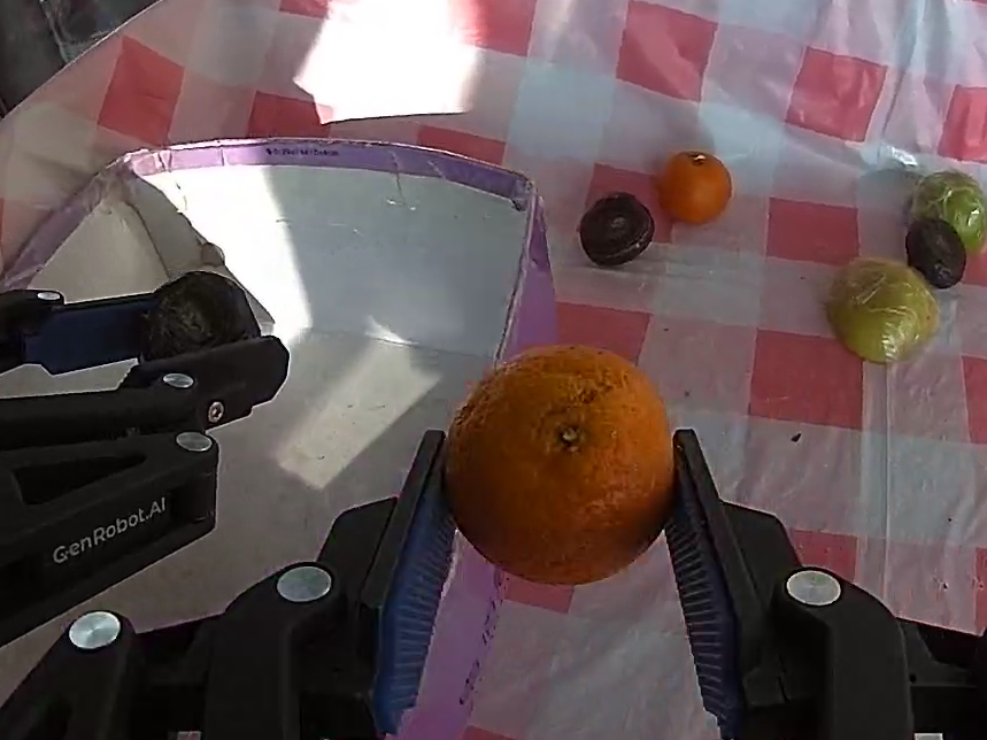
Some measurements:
<question>the small orange at (558, 447) how wide
In cm, please. Roughly is fine. Tell me briefly.</question>
<answer>Roughly 3 centimeters.</answer>
<question>Which is more close to camera, the dark fruit at (616, 229) or the small orange at (558, 447)? Tell me briefly.</question>
<answer>the small orange</answer>
